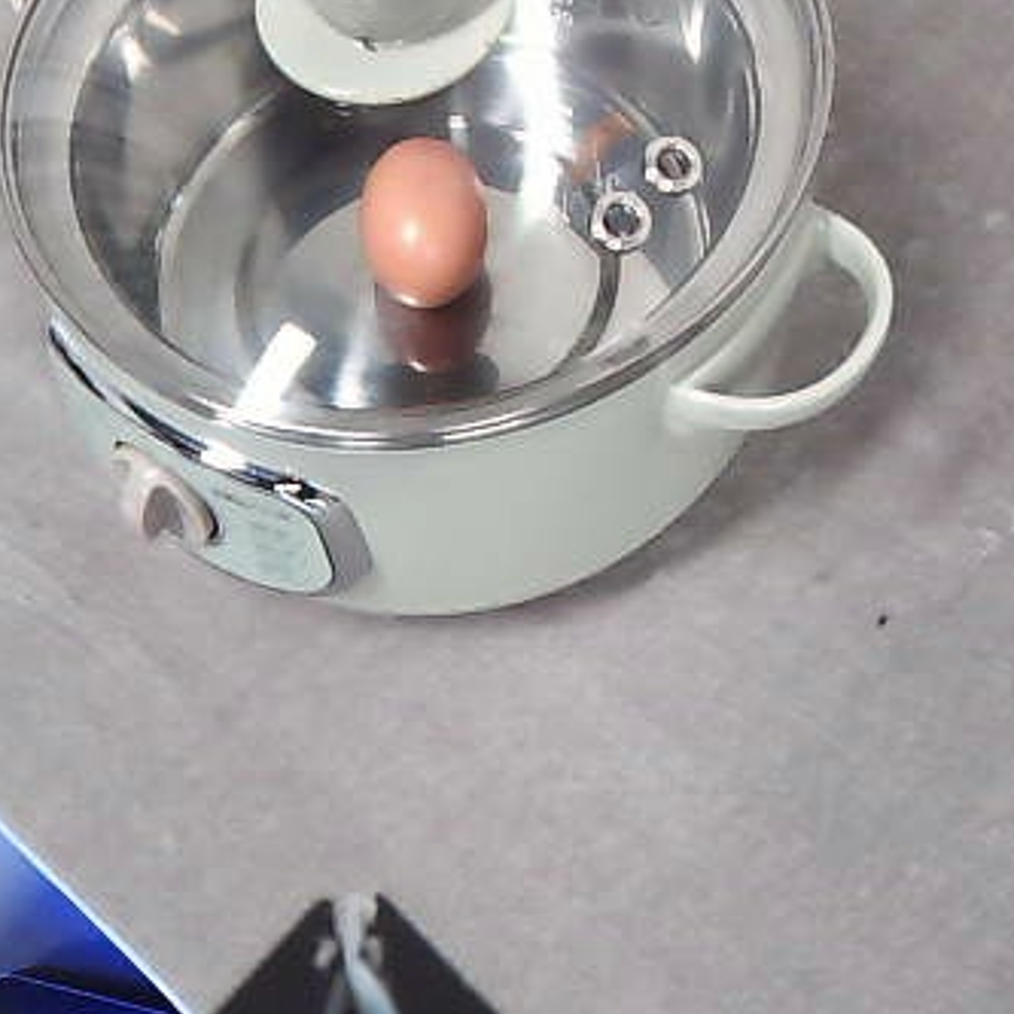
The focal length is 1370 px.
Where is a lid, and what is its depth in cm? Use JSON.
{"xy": [695, 126], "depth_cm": 43.1}
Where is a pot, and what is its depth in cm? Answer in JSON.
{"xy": [513, 503], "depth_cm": 39.1}
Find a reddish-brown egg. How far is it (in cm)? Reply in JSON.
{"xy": [421, 217], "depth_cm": 43.7}
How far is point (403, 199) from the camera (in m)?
0.439
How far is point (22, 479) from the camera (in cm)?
52.8
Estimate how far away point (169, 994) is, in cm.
45.2
